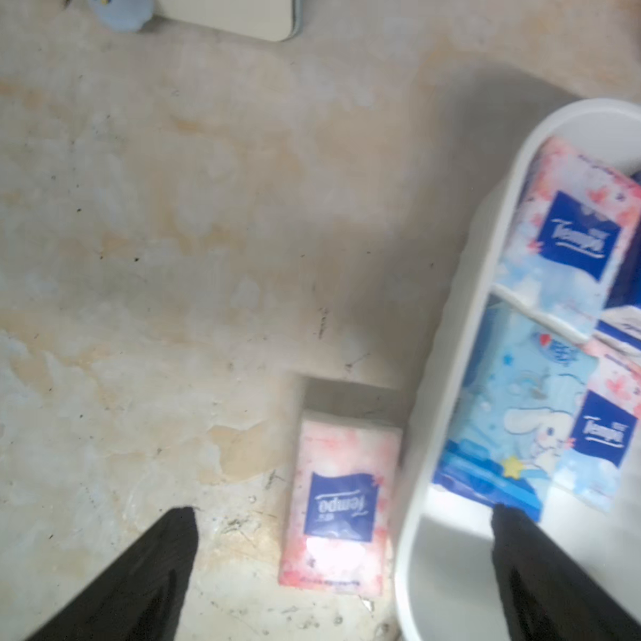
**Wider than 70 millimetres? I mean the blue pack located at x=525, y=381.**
No.

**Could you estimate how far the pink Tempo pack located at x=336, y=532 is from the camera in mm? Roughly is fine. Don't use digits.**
One hundred seventy millimetres.

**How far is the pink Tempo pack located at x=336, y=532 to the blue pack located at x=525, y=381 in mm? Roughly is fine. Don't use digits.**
One hundred eight millimetres.

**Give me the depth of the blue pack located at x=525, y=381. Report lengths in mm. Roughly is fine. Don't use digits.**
One hundred forty-eight millimetres.

